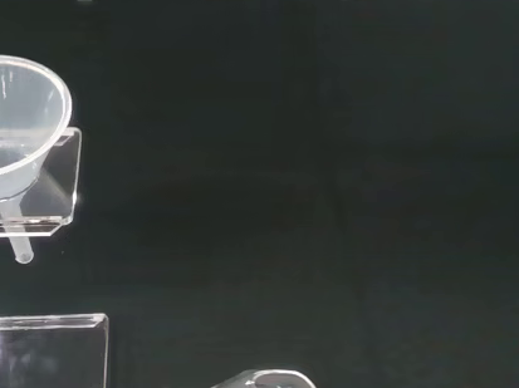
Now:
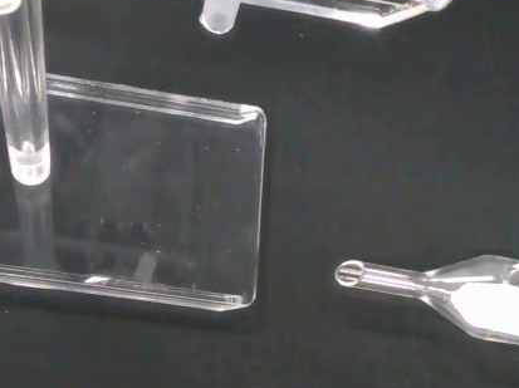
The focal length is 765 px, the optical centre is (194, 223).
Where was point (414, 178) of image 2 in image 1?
[207, 338]
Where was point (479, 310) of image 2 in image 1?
out of view
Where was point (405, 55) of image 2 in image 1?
[198, 269]
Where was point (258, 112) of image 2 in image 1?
[103, 316]
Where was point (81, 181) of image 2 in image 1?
out of view
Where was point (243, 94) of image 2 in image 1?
[94, 309]
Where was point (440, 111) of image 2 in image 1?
[222, 296]
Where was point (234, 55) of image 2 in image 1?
[88, 288]
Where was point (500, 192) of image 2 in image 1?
[264, 337]
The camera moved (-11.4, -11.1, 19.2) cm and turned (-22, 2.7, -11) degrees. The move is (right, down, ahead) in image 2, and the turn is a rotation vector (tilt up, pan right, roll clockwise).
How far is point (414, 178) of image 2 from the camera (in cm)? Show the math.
Same point in image 1: (207, 338)
Lens distortion: small
Without the rotation = (207, 338) rotated by (22, -2.7, 11) degrees = (177, 39)
Disparity in x = 177 − 414 = -237 px
Pixels from centre = 177 − 194 = -17 px
Depth = (focal length × move right − pixels from centre × move ahead) ÷ disparity = (765 × (-11.4) − (-17) × 19.2) ÷ (-237) = (-8721 − (-326.4)) ÷ (-237) = -8394.6 ÷ (-237) = 35.4 cm
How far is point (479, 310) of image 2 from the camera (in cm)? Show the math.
Same point in image 1: out of view, so can't triangulate
Depth by eye ≈ 32.9 cm
